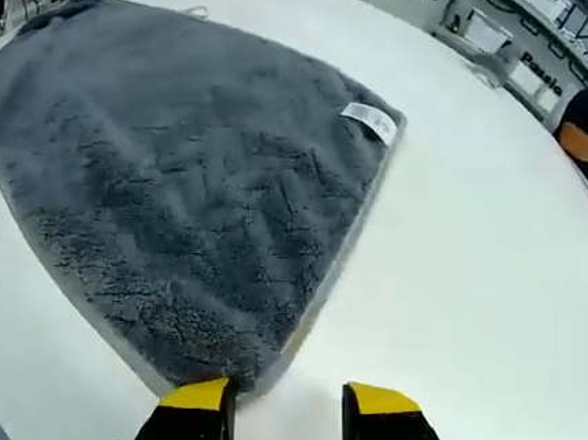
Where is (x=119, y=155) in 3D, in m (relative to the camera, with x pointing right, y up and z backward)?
(-0.116, 0.046, -0.165)

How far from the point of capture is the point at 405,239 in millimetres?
187

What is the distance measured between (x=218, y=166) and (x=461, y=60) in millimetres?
865

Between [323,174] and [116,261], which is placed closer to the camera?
[116,261]

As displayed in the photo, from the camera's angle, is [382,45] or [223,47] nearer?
[223,47]

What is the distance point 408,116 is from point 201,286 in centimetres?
28.1

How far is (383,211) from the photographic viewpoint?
197mm

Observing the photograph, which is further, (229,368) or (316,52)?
(316,52)

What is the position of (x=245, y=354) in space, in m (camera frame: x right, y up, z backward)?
(-0.022, -0.062, -0.121)

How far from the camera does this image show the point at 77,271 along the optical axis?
11.8 cm

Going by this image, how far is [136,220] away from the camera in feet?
0.47

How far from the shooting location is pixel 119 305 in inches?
4.58

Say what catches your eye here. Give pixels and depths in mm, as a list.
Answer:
- towel (164, 168): 167 mm
- white label (369, 120): 237 mm

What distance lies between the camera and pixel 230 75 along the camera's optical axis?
247mm

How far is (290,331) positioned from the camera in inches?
5.23

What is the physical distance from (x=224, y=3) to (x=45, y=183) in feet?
1.57

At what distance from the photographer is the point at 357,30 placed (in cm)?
47.1

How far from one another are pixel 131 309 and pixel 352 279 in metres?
0.12
